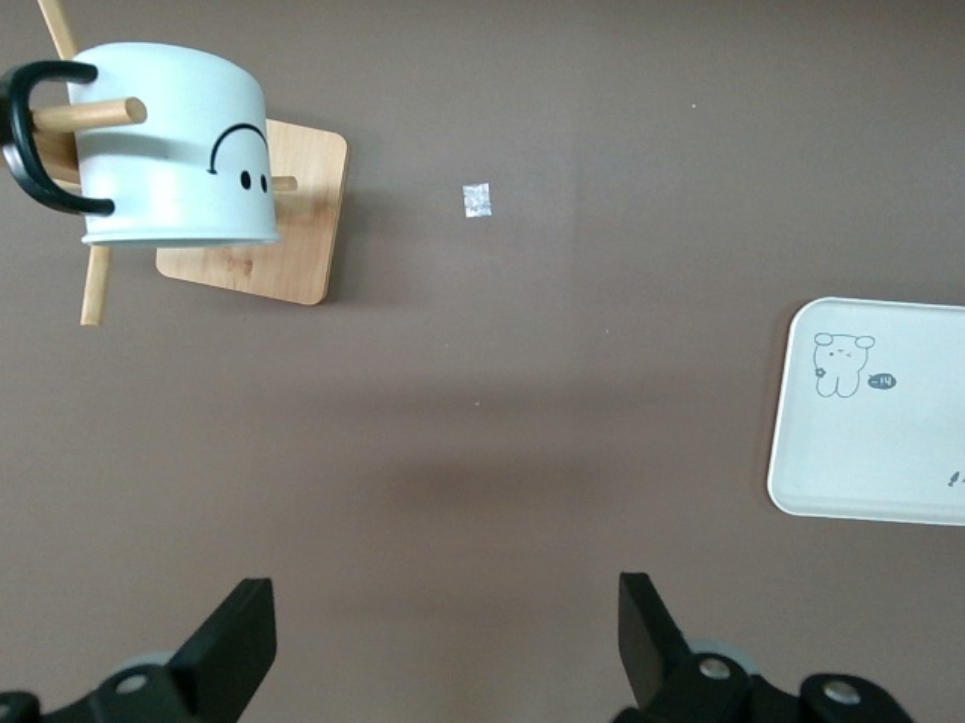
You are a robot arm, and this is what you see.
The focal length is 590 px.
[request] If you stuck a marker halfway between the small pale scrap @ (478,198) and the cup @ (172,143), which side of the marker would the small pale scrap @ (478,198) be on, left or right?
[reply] Right.
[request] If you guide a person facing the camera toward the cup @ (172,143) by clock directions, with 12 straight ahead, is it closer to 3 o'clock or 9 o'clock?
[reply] 3 o'clock.
